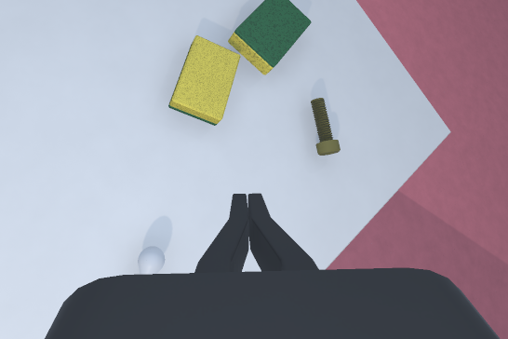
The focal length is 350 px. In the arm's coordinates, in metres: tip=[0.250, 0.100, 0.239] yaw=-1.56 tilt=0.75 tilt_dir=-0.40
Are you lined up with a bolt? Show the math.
Bolt: pixel (324, 128)
Spot straight below the gripper: (155, 229)
Gap right in the image ≈ 0.218 m
Gap up in the image ≈ 0.130 m
Image right, in the arm's axes = (cos(yaw), sin(yaw)) = (cos(-1.56), sin(-1.56)) = (0.011, -1.000)
Image up, in the arm's axes = (-sin(yaw), cos(yaw)) = (1.000, 0.011)
Move = gap right · image right + gap up · image up = 0.218 · (0.011, -1.000) + 0.130 · (1.000, 0.011) = (0.132, -0.217) m
New position = tip + move = (0.250, 0.100) + (0.132, -0.217) = (0.382, -0.117) m
Length of the move = √(0.132² + (-0.217)²) = 0.254 m
Lined up (within 0.02 m)? 0.254 ≥ 0.02, so no
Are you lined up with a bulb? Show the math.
Bulb: pixel (151, 260)
Spot straight below the gripper: (155, 229)
Gap right in the image ≈ -0.008 m
Gap up in the image ≈ -0.030 m
Image right, in the arm's axes = (cos(yaw), sin(yaw)) = (cos(-1.56), sin(-1.56)) = (0.011, -1.000)
Image up, in the arm's axes = (-sin(yaw), cos(yaw)) = (1.000, 0.011)
Move = gap right · image right + gap up · image up = -0.008 · (0.011, -1.000) + (-0.030) · (1.000, 0.011) = (-0.030, 0.008) m
New position = tip + move = (0.250, 0.100) + (-0.030, 0.008) = (0.220, 0.108) m
Length of the move = √((-0.030)² + 0.008²) = 0.031 m
Lined up (within 0.02 m)? 0.031 ≥ 0.02, so no
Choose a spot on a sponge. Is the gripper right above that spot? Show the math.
Sponge: pixel (205, 81)
Spot straight below the gripper: (155, 229)
Gap right in the image ≈ 0.046 m
Gap up in the image ≈ 0.174 m
Image right, in the arm's axes = (cos(yaw), sin(yaw)) = (cos(-1.56), sin(-1.56)) = (0.011, -1.000)
Image up, in the arm's axes = (-sin(yaw), cos(yaw)) = (1.000, 0.011)
Move = gap right · image right + gap up · image up = 0.046 · (0.011, -1.000) + 0.174 · (1.000, 0.011) = (0.175, -0.044) m
New position = tip + move = (0.250, 0.100) + (0.175, -0.044) = (0.425, 0.056) m
Length of the move = √(0.175² + (-0.044)²) = 0.180 m
Lined up (within 0.02 m)? 0.180 ≥ 0.02, so no
